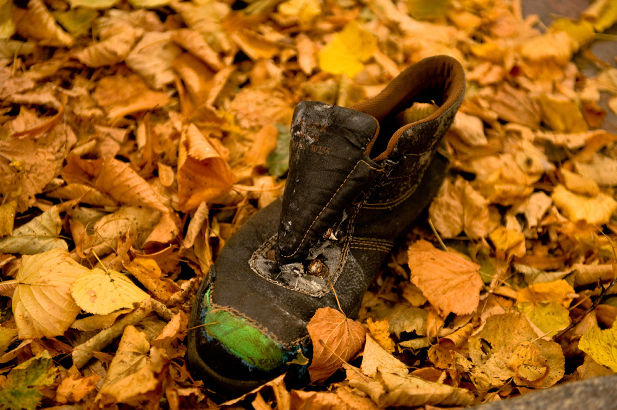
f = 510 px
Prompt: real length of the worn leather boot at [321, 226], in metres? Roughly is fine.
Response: Measured along its longest side, the worn leather boot at [321, 226] is about 0.27 m.

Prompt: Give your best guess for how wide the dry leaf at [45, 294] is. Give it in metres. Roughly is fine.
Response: The true width of the dry leaf at [45, 294] is 0.06 m.

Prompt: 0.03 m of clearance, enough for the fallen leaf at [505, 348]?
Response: No

